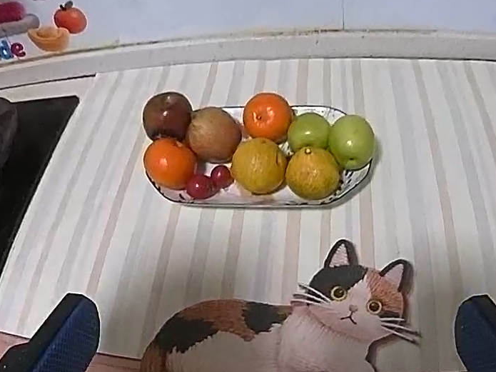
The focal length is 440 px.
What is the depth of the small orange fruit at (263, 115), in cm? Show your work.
Actual size ≈ 6.1 cm
Opposite edges: (243, 111), (291, 121)
Apparent size = √((291 − 243)² + (121 − 111)²) = 49 px
Distance = focal length × actual size / apparent size = 440 × 6.1 / 49 = 54.8 cm
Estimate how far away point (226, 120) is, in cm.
53.3
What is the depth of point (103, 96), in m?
0.69
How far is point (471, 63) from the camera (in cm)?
65.5
